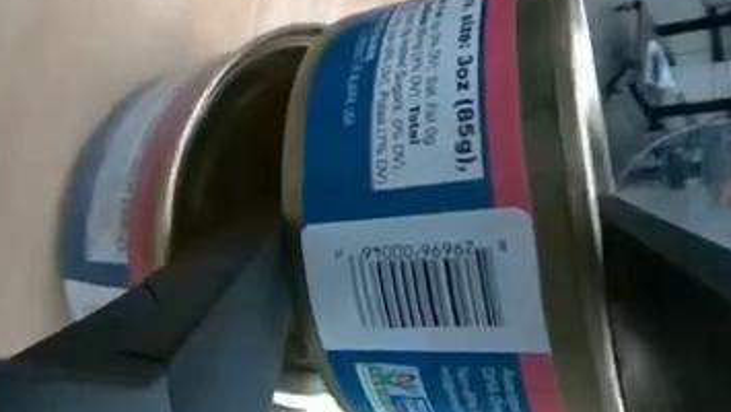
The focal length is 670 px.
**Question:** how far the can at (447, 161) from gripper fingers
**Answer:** Roughly 25 mm.

